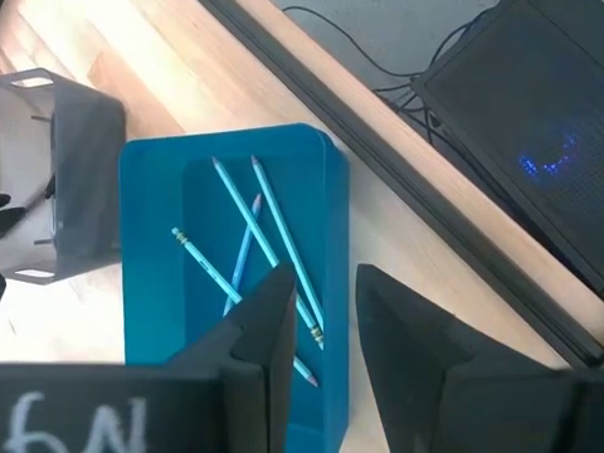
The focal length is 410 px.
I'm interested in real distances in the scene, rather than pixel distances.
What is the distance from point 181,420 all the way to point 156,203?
35.4cm

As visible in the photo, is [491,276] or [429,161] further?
[429,161]

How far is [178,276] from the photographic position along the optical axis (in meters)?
0.390

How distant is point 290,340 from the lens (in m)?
0.090

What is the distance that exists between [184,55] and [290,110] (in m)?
0.131

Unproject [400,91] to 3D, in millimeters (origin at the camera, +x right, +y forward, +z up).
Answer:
(271, 1135, 374)

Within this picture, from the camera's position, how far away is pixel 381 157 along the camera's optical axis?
0.964 ft

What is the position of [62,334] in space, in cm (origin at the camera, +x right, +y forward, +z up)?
(-29.4, 48.4, -13.2)

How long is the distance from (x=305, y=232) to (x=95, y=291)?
27.5 centimetres

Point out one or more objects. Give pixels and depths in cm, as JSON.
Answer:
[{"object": "blue tray", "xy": [156, 313], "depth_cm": 37.0}]

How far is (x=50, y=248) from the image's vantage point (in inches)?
18.68

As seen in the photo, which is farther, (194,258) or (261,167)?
(194,258)

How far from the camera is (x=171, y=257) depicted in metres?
0.381

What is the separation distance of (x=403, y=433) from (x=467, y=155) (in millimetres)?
631

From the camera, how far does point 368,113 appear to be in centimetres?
30.8

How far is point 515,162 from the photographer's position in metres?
0.595

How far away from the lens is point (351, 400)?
0.334 meters

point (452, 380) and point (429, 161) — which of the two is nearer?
point (452, 380)
